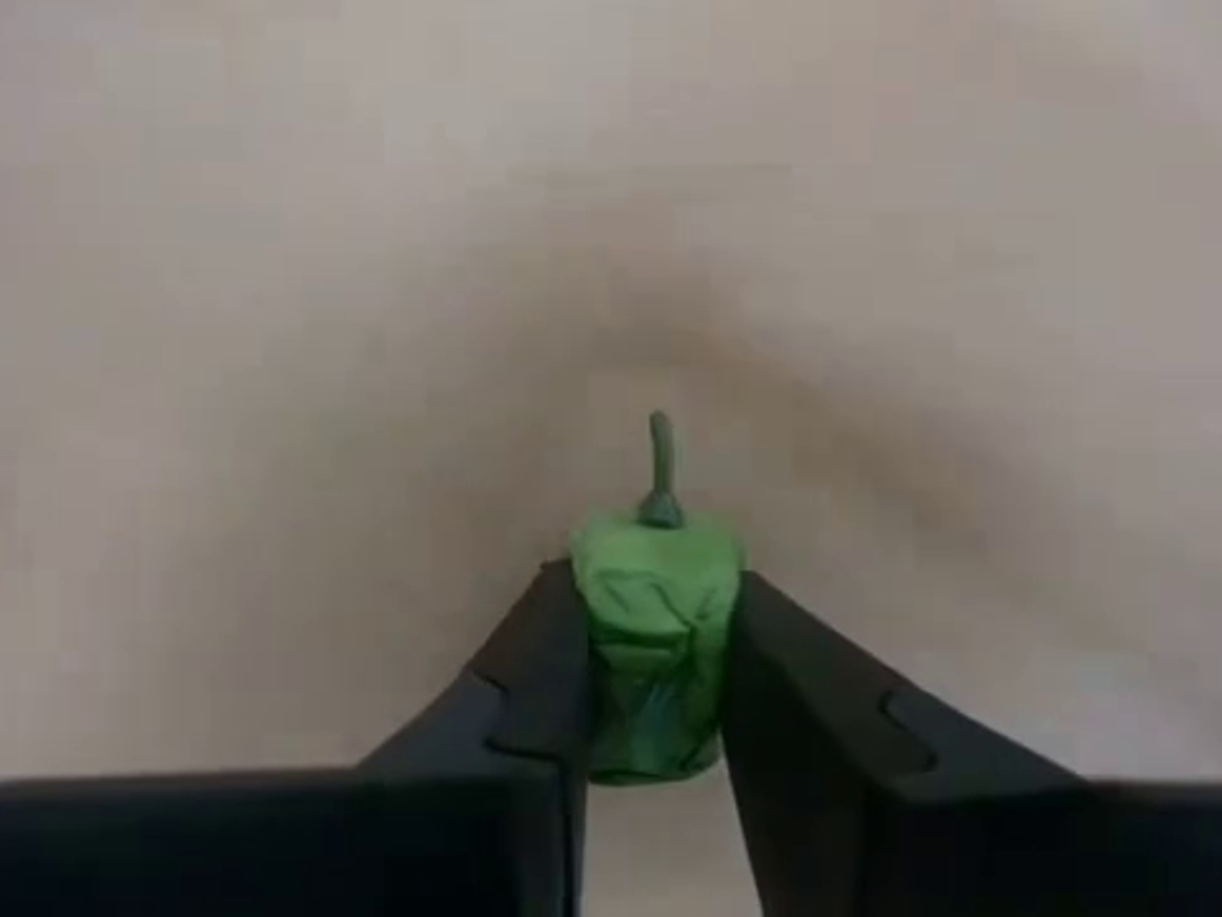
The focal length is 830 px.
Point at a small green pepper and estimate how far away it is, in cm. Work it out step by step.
Position in the image: (655, 635)
Opposite edges: (587, 604), (739, 591)
Size in the image = √((739 - 587)² + (604 - 591)²) = 153 px
True size ≈ 1.8 cm
Depth = focal length · true size / size in the image = 830 · 1.8 / 153 = 9.8 cm
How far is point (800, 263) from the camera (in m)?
0.104
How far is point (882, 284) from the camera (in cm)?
10.4
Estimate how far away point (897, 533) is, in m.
0.111
